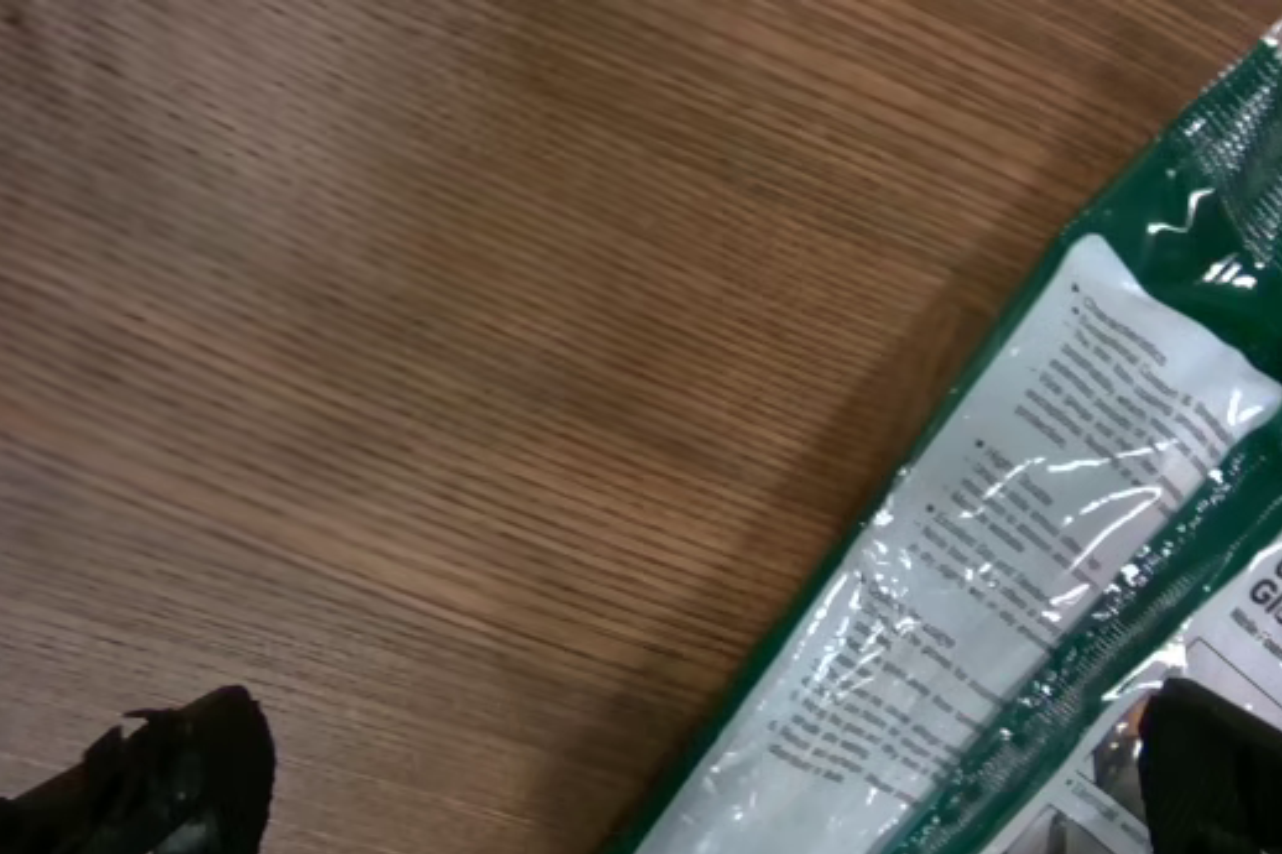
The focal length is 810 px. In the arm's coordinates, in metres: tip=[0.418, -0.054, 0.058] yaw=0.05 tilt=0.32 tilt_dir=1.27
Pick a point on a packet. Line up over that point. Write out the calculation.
Packet: pixel (1199, 498)
Spot straight below the gripper: (681, 563)
Error right in the image: about 0.099 m
Error up in the image: about 0.016 m
Image right, in the arm's axes = (cos(yaw), sin(yaw)) = (cos(0.05), sin(0.05)) = (0.999, 0.050)
Image up, in the arm's axes = (-sin(yaw), cos(yaw)) = (-0.050, 0.999)
Move = error right * image right + error up * image up = 0.099 * (0.999, 0.050) + 0.016 * (-0.050, 0.999) = (0.098, 0.021) m
Goal = tip + move = (0.418, -0.054) + (0.098, 0.021) = (0.516, -0.033) m
Length of the move = sqrt(0.098^2 + 0.021^2) = 0.100 m
Already lined up (within 0.02 m)? 0.100 >= 0.02, so no
